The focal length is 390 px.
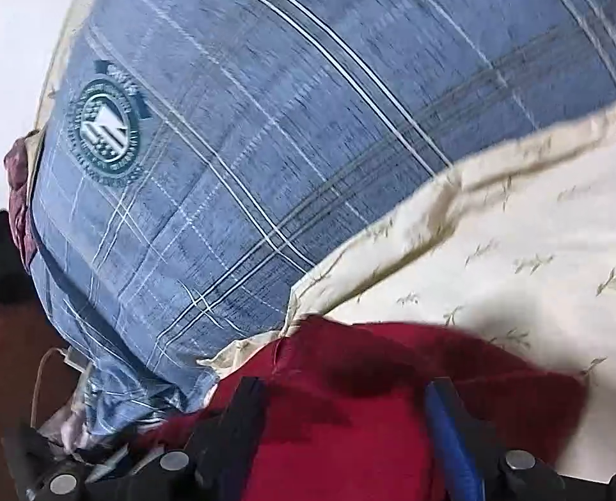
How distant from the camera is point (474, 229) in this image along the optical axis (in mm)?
246

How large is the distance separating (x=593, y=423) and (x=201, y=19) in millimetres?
391

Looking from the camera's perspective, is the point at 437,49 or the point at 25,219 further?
the point at 25,219

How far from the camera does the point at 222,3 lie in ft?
0.936

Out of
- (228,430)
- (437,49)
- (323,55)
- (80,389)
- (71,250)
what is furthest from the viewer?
(80,389)

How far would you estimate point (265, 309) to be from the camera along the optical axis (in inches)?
17.51

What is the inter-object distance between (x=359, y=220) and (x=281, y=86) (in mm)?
132

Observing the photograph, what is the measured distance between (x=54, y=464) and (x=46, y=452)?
0.021 meters

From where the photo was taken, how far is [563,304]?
15.3cm

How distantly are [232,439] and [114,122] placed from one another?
1.401 feet

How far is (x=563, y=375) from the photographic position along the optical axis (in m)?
0.132

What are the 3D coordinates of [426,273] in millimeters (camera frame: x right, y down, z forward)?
(82, 15, 264)

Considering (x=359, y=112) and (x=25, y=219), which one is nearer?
(x=359, y=112)

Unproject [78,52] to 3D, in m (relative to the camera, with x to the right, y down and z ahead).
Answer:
(-0.285, -0.246, 0.380)

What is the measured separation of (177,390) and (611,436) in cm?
65.7

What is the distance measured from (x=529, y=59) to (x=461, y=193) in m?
0.116

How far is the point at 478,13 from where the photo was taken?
0.684 ft

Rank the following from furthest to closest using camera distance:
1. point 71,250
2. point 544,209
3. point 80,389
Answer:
point 80,389 > point 71,250 > point 544,209

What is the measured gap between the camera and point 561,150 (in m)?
0.212

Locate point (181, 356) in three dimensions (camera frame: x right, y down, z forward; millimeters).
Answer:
(-191, 154, 553)

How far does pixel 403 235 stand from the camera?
1.023 ft

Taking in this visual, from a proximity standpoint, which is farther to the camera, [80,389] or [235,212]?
[80,389]

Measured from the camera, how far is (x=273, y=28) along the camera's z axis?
0.924 ft
